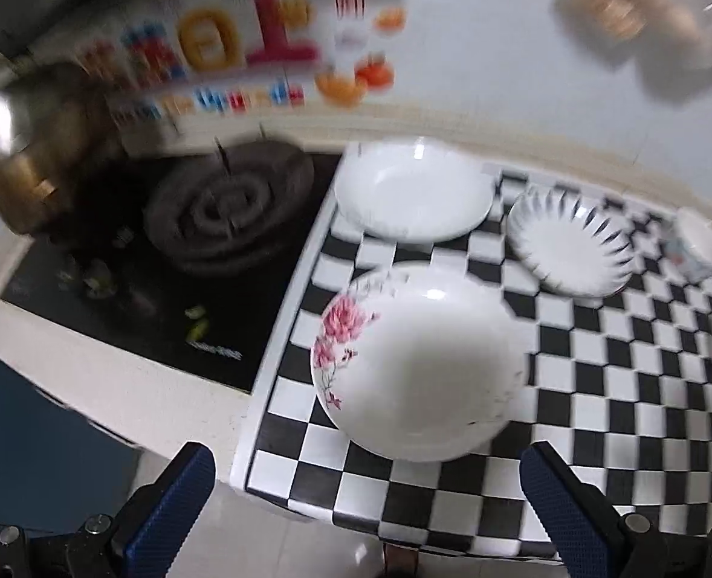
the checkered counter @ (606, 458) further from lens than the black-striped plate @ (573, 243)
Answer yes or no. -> no
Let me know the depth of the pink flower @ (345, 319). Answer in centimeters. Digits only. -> 35.0
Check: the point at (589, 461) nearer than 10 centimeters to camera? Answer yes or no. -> no
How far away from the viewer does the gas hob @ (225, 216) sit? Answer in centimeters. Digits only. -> 44.1
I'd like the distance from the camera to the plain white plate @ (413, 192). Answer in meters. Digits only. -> 0.465
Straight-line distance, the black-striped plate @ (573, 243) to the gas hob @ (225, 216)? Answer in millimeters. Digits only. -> 434
